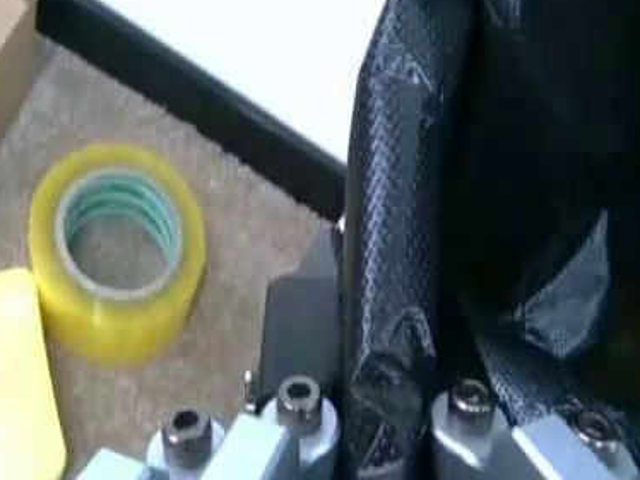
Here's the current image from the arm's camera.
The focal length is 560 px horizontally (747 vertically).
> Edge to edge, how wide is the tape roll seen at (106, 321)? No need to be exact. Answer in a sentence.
The span of the tape roll seen at (106, 321) from edge to edge is 12 centimeters.
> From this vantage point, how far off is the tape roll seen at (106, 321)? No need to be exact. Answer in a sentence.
The camera is separated from the tape roll seen at (106, 321) by 37 centimeters.
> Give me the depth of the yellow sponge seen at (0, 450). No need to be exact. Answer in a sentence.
The yellow sponge seen at (0, 450) sits 32 centimeters from the camera.
